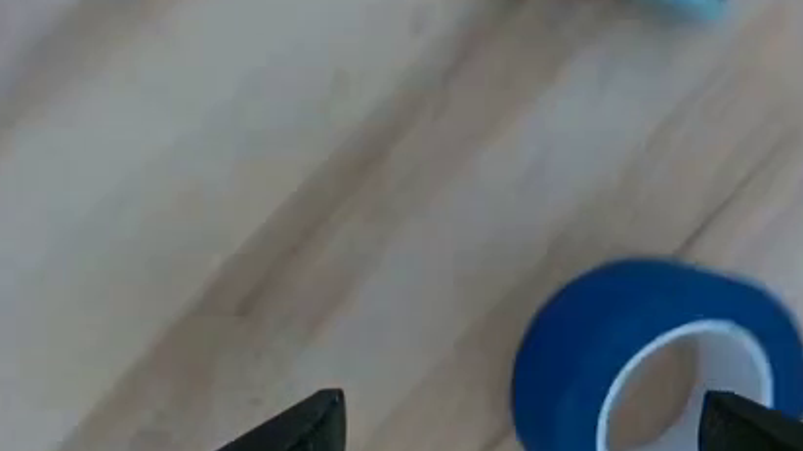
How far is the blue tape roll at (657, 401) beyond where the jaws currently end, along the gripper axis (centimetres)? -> 4.2
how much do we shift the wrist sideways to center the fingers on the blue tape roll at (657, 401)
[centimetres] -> right: 3.9
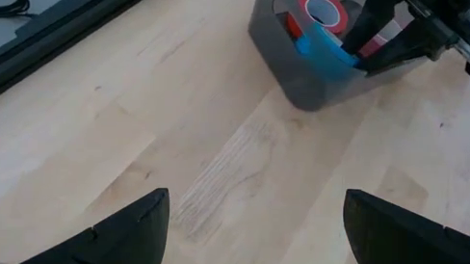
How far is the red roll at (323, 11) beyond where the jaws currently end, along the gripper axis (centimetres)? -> 27.1
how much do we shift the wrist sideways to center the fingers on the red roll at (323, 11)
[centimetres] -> right: 9.6
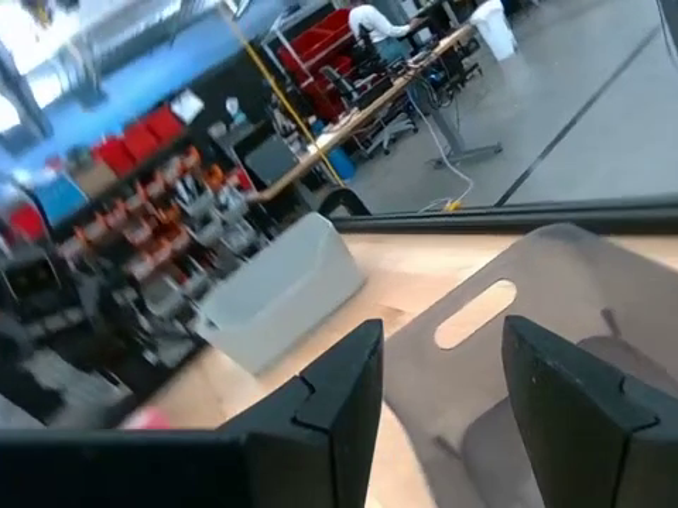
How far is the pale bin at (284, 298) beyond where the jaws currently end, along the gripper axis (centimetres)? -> 36.4
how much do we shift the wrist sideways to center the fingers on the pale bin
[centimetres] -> left: 13.7
